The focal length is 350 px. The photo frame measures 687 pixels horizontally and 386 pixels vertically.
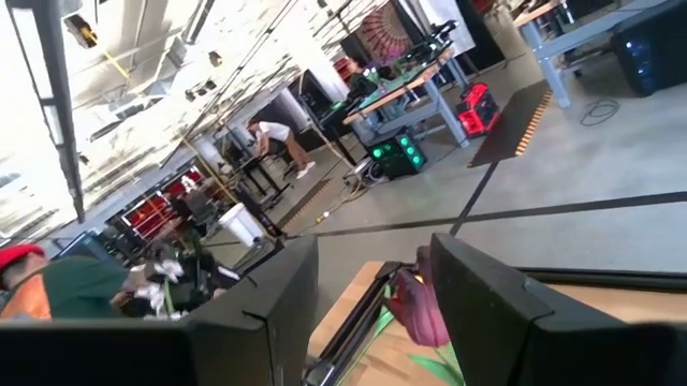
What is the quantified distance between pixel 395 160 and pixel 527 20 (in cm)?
171.4

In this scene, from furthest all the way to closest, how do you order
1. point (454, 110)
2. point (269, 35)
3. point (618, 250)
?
point (269, 35)
point (454, 110)
point (618, 250)

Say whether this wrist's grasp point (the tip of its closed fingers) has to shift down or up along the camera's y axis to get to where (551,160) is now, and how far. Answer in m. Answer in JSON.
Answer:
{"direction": "up", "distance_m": 0.223}

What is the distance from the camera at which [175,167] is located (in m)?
5.06

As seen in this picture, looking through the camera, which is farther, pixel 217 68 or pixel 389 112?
pixel 217 68

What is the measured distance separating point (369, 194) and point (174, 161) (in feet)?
9.84

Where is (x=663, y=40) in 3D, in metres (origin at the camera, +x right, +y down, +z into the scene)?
(2.045, -0.951, 2.192)

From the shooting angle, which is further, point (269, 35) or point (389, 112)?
point (269, 35)

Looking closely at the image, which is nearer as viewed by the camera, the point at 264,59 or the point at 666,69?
the point at 666,69

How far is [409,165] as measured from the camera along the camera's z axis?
11.992 ft

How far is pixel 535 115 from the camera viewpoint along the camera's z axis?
304.0cm

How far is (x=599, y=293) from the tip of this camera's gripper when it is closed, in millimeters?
576

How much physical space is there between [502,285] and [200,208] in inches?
217.31

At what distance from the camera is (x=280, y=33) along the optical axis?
5105 mm

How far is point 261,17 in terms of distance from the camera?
4.95m

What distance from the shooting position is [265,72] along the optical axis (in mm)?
5320

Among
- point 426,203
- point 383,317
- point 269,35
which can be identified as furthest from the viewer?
point 269,35

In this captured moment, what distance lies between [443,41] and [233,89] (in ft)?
10.49

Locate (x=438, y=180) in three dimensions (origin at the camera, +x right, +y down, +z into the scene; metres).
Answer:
(0.889, -0.086, 3.205)

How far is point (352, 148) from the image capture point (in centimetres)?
507.5

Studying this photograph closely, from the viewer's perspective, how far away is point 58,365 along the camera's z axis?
3.5 centimetres

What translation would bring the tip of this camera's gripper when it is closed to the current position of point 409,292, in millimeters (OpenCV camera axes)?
(42, 61, 161)

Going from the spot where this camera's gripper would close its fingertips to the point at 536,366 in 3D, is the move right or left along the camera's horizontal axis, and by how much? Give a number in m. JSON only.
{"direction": "right", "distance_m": 0.024}

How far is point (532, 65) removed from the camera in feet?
13.48

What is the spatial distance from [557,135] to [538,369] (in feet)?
9.88

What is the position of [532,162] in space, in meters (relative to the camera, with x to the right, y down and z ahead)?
(1.377, -0.198, 2.492)

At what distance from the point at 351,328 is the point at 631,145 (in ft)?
7.03
